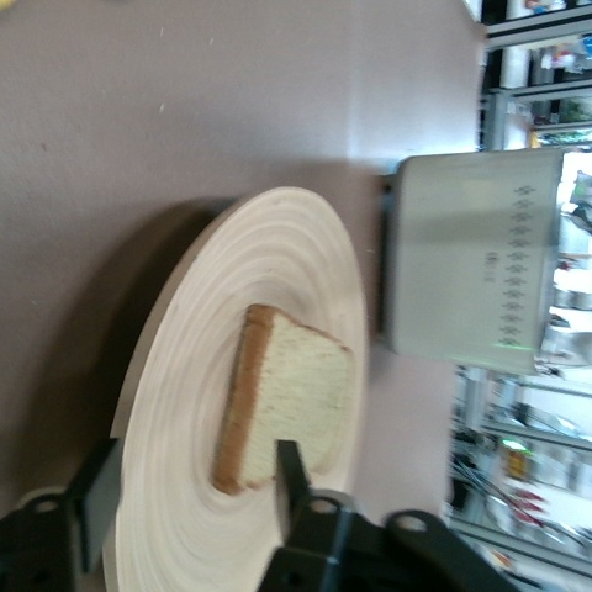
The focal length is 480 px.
[request] What about the plate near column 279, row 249, within 15 inches of the jaw tips?
[reply] Yes
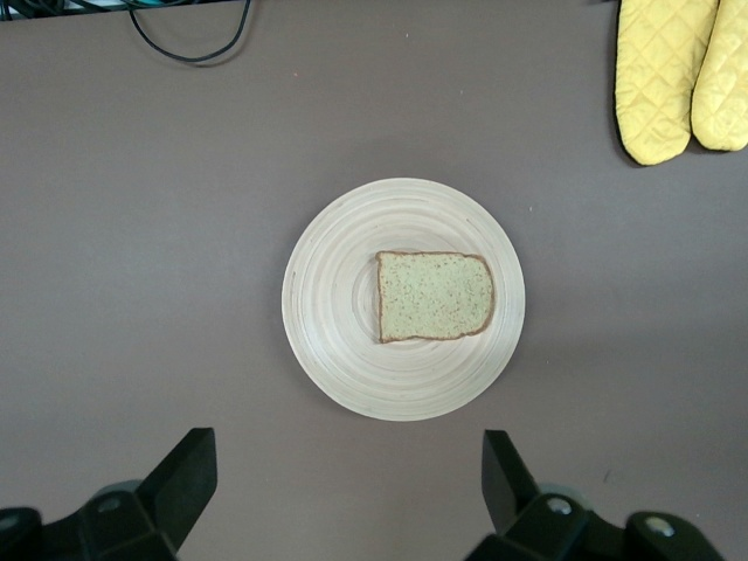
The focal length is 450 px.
[request] What about the plate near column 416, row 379, within 10 inches of the jaw tips?
[reply] No
